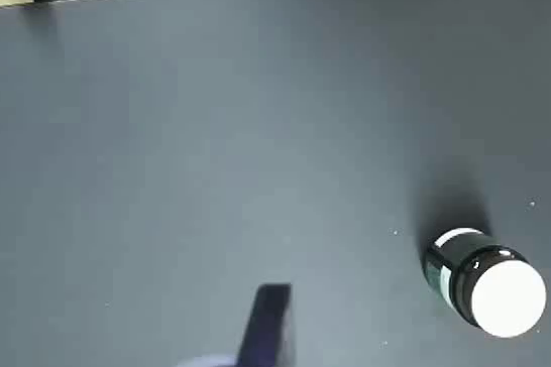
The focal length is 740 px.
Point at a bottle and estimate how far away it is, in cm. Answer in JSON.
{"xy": [481, 278], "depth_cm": 51.0}
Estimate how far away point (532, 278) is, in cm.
51.6
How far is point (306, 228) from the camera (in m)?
0.600
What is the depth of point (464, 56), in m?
0.597
